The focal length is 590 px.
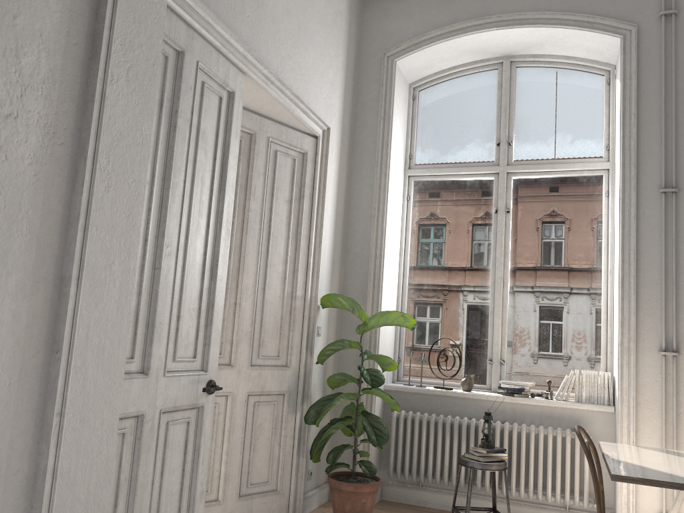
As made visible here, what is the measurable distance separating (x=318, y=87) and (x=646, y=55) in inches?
97.8

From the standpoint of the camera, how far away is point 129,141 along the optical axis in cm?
259

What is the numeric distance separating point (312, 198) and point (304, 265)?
519 mm

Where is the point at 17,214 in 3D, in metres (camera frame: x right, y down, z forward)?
(-1.13, -0.16, 2.06)

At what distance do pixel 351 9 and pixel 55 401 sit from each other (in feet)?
13.7

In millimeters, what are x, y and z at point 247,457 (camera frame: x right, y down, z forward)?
(-633, 1315, 3967)

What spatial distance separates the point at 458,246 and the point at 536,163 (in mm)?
969

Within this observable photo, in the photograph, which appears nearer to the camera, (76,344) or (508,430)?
(76,344)

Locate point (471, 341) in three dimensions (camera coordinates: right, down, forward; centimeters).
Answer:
(111, 69, 511)

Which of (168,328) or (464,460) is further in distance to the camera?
(464,460)

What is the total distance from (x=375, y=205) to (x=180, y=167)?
2335 mm

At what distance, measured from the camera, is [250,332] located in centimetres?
400

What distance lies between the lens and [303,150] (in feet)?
14.5

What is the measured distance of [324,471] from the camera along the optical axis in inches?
188

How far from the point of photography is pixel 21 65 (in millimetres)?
2067

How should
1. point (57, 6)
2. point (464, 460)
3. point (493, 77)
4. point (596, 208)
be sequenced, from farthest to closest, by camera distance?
point (493, 77) → point (596, 208) → point (464, 460) → point (57, 6)

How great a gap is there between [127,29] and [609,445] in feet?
11.2

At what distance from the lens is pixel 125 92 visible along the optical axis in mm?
2557

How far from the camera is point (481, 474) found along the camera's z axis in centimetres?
454

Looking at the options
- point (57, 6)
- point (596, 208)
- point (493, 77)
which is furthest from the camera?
point (493, 77)

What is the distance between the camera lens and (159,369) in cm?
284

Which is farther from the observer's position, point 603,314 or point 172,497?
point 603,314

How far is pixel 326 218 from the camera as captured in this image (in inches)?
185
